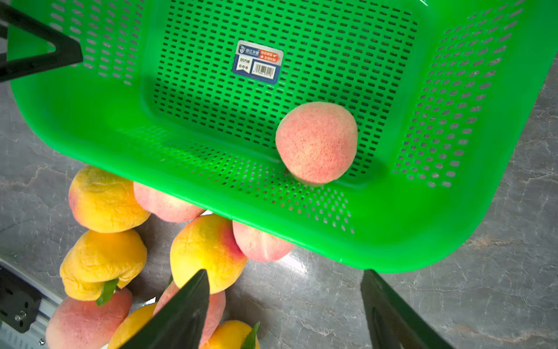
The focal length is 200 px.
Does the end effector need a leftward or rightward shift to align with the small printed label at <257, 62>? Answer in JSON.
Answer:
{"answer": "left"}
To point my fingers straight at the small printed label at <257, 62>, up or down in my image? Answer in JSON.
Answer:
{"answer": "up"}
how far ahead along the gripper direction is the small printed label at <257, 62>
Report lengths in cm. Answer in JSON.
Answer:
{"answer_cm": 18.9}
